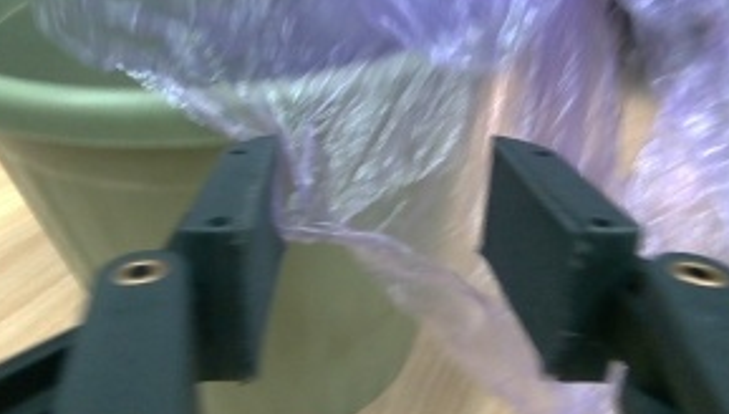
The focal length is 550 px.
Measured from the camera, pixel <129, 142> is 11cm away.
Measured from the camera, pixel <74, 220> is 16cm away.
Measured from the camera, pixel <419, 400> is 28cm away.
